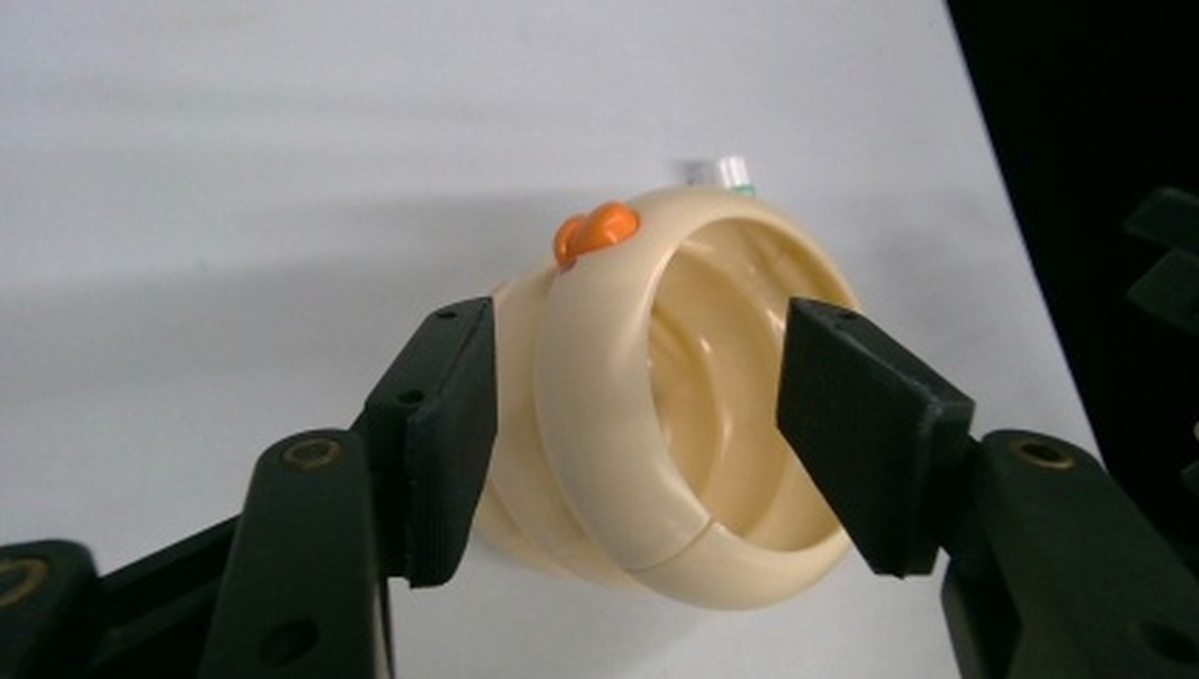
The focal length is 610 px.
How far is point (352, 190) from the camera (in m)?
0.196
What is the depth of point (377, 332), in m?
0.192
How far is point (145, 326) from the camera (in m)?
0.159
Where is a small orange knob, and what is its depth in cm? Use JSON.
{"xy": [592, 233], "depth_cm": 13.3}
